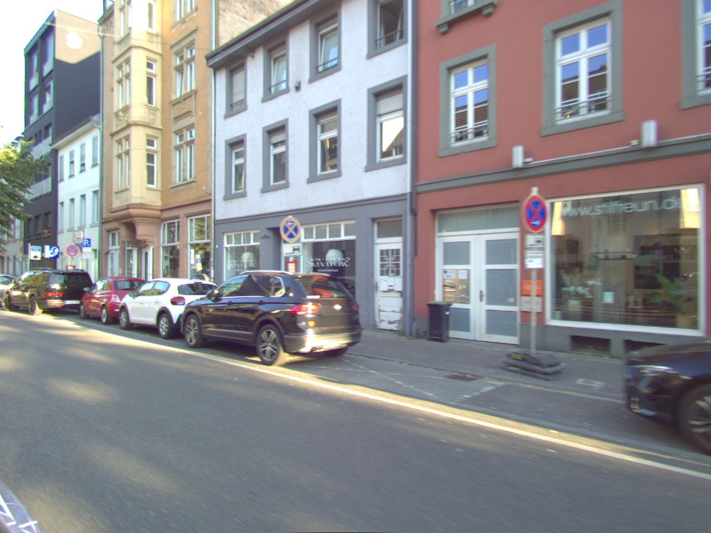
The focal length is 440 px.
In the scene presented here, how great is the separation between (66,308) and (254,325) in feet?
42.2

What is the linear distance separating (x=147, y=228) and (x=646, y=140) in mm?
19161

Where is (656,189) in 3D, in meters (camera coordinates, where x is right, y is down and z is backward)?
(5.42, -1.34, -8.13)

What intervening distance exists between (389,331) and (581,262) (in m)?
5.05

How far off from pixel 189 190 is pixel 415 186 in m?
11.4

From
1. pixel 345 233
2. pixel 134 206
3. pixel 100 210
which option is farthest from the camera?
pixel 100 210

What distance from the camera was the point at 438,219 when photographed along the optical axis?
11.1 meters

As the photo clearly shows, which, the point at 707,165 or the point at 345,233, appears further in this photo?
the point at 345,233

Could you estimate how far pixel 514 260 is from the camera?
389 inches

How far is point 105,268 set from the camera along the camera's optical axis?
81.9ft

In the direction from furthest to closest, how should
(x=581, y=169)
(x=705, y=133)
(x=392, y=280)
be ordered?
(x=392, y=280), (x=581, y=169), (x=705, y=133)

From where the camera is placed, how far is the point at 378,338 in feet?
35.6

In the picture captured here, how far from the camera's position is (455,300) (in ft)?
35.5

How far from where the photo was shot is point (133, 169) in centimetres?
1958

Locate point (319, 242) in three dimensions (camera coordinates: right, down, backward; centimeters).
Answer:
(-111, -72, -1353)

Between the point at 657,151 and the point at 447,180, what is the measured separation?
13.4ft

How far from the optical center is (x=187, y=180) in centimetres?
1901

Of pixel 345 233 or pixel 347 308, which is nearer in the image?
pixel 347 308

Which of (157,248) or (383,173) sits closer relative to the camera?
(383,173)

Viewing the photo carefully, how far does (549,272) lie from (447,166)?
3.34m

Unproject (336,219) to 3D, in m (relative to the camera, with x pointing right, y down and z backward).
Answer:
(-0.57, -1.33, -12.93)

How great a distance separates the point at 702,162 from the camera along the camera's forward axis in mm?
7468

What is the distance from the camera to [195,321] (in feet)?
30.6
